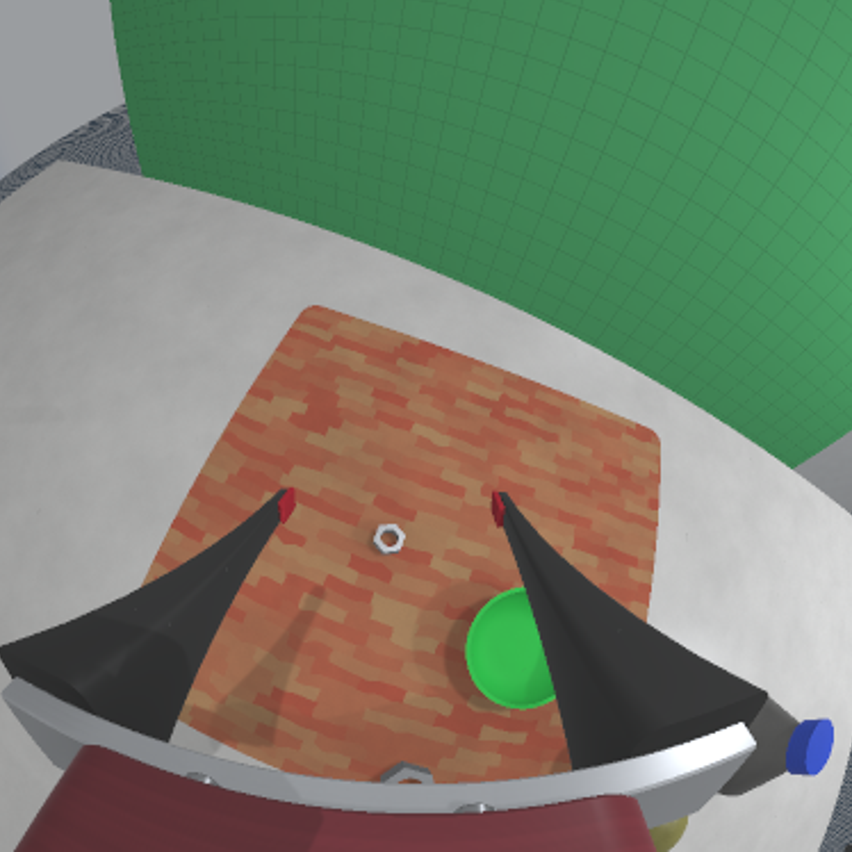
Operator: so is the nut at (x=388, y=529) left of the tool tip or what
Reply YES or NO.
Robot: YES
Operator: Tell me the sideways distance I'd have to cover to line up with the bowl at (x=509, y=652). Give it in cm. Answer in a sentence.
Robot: To line the gripper up with the bowl at (x=509, y=652), it needs to move 7.2 cm to the right.
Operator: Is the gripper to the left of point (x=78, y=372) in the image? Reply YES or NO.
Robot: NO
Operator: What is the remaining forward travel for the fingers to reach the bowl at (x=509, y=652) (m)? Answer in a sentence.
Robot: The gripper's remaining advance to be level with the bowl at (x=509, y=652) is 0.070 m.
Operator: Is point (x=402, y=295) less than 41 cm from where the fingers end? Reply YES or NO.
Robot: YES
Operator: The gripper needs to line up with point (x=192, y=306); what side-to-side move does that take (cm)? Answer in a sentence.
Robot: The lateral shift required before the jaws line up with point (x=192, y=306) is 21.6 cm to the left.
